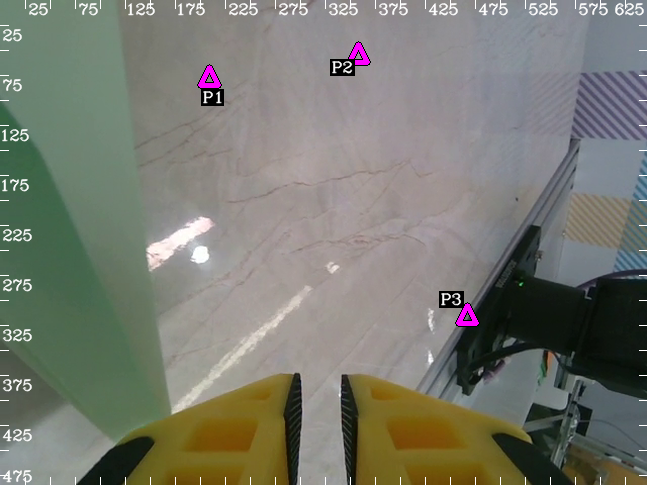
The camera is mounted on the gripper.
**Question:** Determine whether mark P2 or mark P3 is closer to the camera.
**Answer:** mark P2

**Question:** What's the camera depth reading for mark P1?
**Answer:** 0.099 m

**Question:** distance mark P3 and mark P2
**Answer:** 0.247 m

